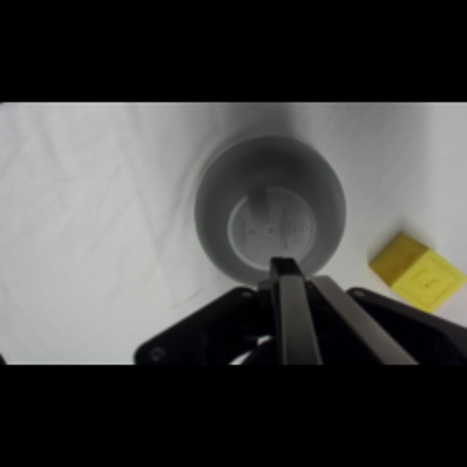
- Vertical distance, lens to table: 29.7 cm
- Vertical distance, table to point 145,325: 0.0 cm
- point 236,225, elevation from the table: 5.9 cm
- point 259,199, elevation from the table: 5.7 cm
